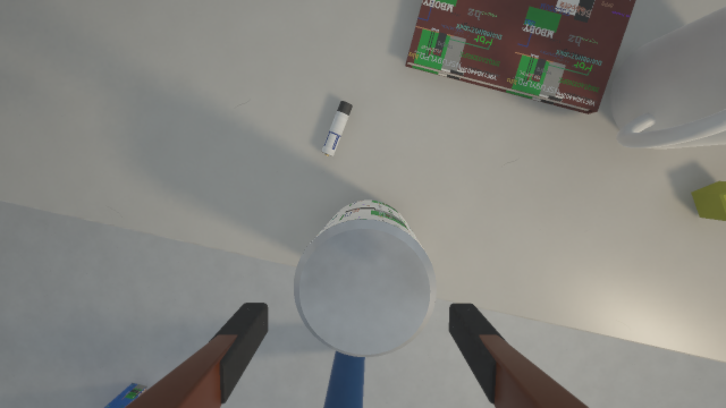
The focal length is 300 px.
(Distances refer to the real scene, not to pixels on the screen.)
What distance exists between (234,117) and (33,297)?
1.32 metres

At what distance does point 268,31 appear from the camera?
0.797ft

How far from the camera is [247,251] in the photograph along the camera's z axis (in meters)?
0.26

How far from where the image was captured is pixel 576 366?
3.180ft

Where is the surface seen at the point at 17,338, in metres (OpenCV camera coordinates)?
(-1.193, 0.464, 1.030)

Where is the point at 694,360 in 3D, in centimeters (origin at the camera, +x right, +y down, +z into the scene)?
(106.1, 50.3, 95.3)

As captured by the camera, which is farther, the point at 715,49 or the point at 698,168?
the point at 698,168

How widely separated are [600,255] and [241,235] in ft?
1.02

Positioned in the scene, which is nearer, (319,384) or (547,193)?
(547,193)

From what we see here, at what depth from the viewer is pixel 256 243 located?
26.3 cm

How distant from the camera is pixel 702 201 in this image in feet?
0.78

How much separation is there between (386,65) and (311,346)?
97.3 cm

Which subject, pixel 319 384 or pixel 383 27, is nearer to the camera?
pixel 383 27

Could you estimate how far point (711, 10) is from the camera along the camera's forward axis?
0.754 ft

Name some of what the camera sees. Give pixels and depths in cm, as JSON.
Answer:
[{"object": "block", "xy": [711, 201], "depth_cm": 23.1}, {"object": "battery", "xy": [337, 128], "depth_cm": 23.9}, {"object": "can", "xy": [365, 282], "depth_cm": 14.9}]

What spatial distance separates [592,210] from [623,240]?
0.123ft

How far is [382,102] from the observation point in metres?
0.25

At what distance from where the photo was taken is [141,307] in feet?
3.28
